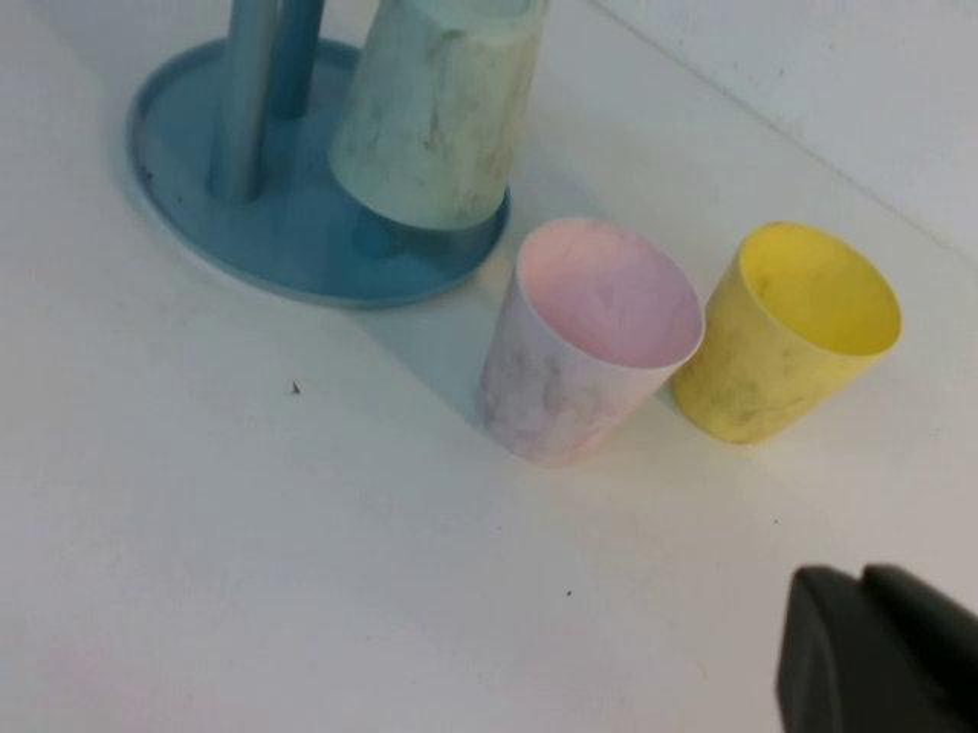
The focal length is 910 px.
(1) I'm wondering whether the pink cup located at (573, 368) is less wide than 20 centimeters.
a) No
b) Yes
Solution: b) Yes
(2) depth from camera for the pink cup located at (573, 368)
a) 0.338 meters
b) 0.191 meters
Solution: a) 0.338 meters
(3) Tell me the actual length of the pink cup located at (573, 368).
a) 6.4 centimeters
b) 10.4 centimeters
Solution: b) 10.4 centimeters
